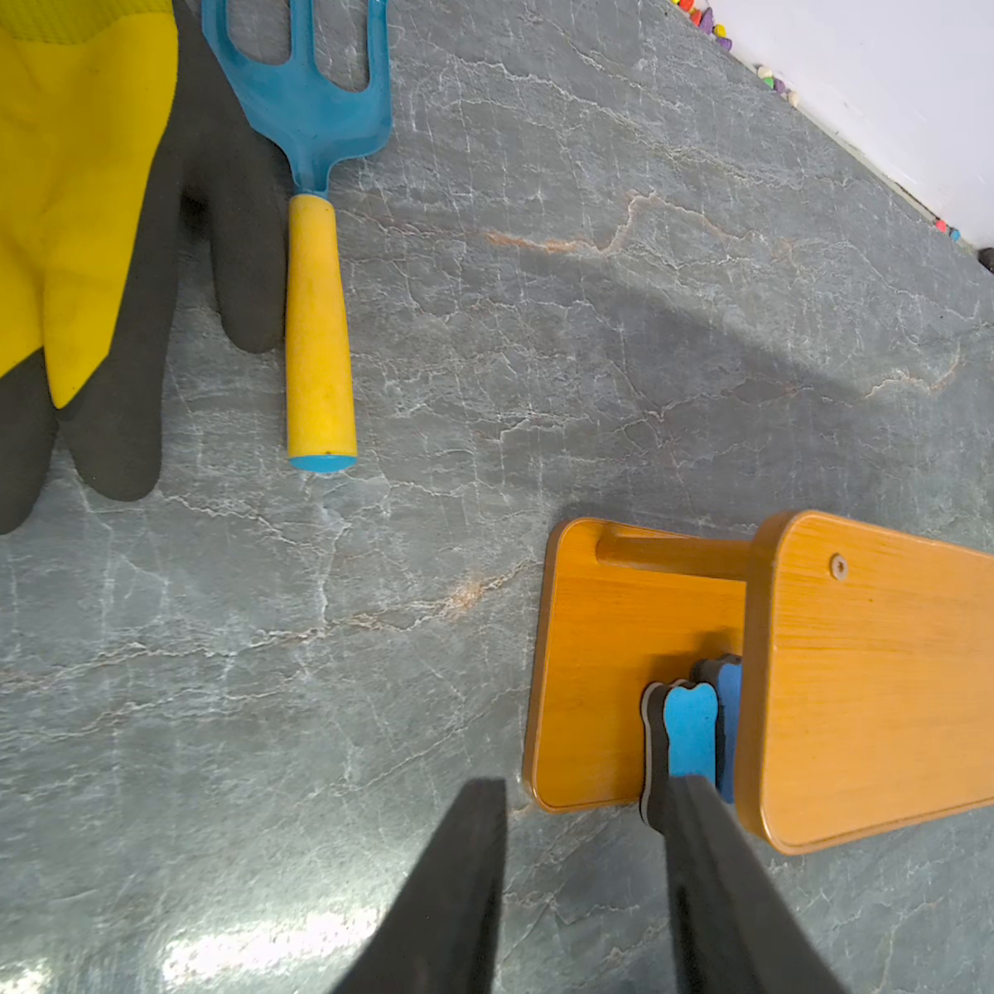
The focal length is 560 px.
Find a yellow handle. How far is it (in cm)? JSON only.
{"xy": [324, 450], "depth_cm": 21.2}
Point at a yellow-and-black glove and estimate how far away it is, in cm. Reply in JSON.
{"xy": [9, 136], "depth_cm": 16.9}
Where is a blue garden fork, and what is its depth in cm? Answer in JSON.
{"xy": [330, 126], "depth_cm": 23.4}
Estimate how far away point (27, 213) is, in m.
0.171
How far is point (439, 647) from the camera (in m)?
0.255
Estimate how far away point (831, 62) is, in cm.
42.3
